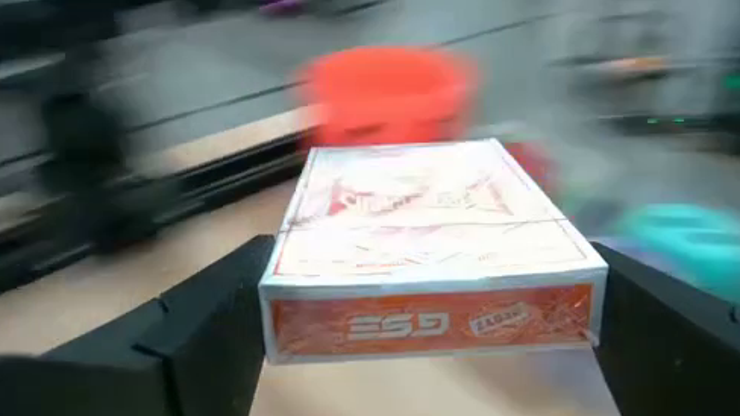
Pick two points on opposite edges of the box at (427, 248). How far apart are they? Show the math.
True size ≈ 6.4 cm
Edges: (271, 257), (585, 240)
Size in the image = √((585 − 271)² + (257 − 240)²) = 314 px
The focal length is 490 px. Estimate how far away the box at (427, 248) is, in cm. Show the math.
Distance = focal length × true size ÷ size in the image = 490 × 6.4 ÷ 314 = 10.0 cm
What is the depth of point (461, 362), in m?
0.369
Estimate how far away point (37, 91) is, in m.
0.405
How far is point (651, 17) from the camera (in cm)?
325.0
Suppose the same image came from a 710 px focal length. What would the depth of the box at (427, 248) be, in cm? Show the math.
Distance = focal length × true size ÷ size in the image = 710 × 6.4 ÷ 314 = 14.5 cm
